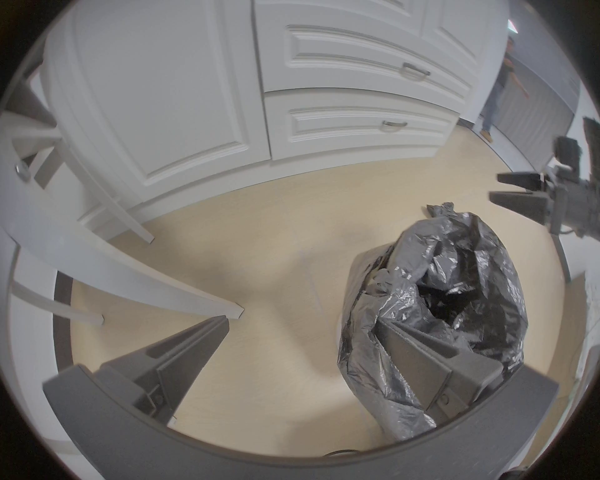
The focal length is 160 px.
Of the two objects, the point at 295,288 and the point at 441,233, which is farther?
the point at 295,288

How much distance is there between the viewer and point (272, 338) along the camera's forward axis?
29.3cm

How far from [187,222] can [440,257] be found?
56.4cm

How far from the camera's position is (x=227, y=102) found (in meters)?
0.250

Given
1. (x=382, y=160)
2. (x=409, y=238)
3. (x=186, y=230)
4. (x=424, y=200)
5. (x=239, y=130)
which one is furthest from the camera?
(x=382, y=160)

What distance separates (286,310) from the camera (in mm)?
320

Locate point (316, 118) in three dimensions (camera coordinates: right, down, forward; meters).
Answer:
(0.042, -0.304, 0.343)

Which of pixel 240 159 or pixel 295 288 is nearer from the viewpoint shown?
pixel 295 288

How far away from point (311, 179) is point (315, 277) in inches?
12.29

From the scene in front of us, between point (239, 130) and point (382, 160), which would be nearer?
point (239, 130)

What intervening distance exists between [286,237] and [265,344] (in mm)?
247

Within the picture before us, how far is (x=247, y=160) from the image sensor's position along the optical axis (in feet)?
1.274

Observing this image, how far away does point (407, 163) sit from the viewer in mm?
562

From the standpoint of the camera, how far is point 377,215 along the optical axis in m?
0.434

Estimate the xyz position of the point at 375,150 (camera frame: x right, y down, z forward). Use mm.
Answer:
(269, -321, 498)

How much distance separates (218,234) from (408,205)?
1.893ft

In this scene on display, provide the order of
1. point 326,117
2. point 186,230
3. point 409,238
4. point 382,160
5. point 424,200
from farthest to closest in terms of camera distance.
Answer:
point 382,160
point 424,200
point 186,230
point 326,117
point 409,238

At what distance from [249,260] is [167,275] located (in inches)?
9.11

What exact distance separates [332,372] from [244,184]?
533 mm

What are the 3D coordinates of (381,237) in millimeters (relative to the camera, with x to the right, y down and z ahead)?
(217, -8, 401)

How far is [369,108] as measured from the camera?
344 mm

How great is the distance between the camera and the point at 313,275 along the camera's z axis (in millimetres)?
356

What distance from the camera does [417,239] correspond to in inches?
4.71
